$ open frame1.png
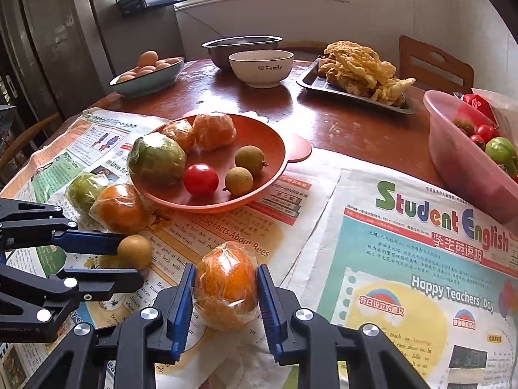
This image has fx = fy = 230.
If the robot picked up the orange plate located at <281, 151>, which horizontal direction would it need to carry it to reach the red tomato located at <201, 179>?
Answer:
left
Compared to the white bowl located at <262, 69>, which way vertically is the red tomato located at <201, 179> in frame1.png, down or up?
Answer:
down
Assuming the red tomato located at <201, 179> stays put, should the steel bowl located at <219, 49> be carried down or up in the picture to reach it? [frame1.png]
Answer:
down
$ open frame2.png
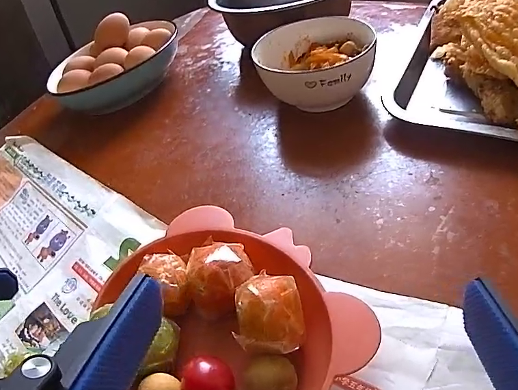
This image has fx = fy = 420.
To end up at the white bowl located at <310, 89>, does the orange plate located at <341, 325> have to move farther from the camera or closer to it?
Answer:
farther
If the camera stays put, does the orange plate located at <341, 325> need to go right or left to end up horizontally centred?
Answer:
left
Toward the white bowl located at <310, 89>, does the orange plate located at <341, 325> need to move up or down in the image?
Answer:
up
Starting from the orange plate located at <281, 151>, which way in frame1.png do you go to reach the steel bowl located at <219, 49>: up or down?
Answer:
up
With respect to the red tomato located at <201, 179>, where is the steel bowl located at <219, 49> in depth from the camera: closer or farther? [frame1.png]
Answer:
farther
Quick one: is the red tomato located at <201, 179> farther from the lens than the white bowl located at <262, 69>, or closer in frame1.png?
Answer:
closer
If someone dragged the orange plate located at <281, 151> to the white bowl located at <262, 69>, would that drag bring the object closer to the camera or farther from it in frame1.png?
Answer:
farther
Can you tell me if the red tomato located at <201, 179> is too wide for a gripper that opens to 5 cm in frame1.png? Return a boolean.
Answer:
false
